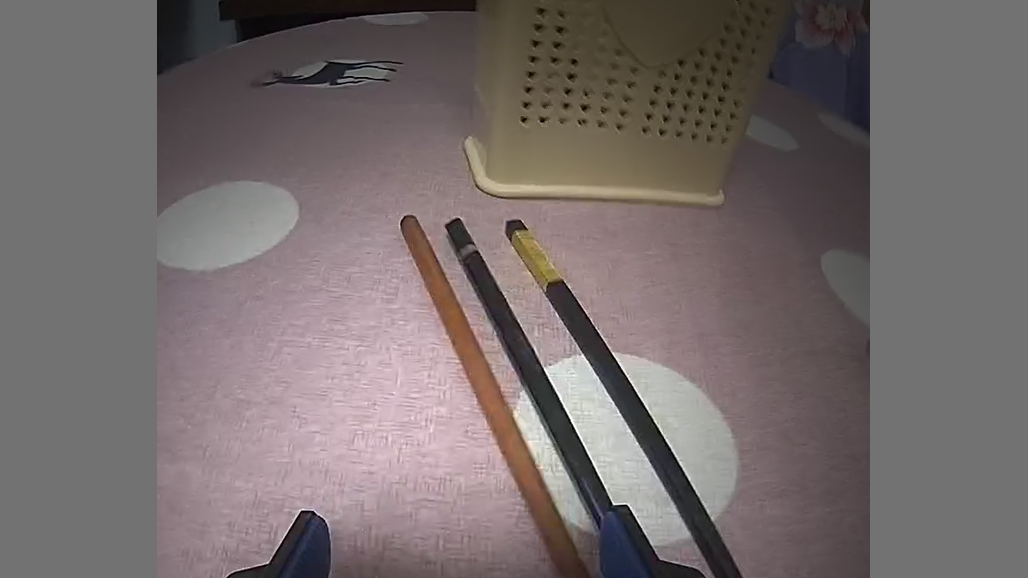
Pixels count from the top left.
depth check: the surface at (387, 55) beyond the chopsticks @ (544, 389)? yes
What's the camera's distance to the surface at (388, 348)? approx. 17 centimetres
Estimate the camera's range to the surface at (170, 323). approx. 17 centimetres
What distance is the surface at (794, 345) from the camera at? approx. 20 centimetres
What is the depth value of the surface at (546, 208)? approx. 25 centimetres
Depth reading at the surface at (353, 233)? approx. 22 centimetres
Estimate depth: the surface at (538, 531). approx. 13 centimetres
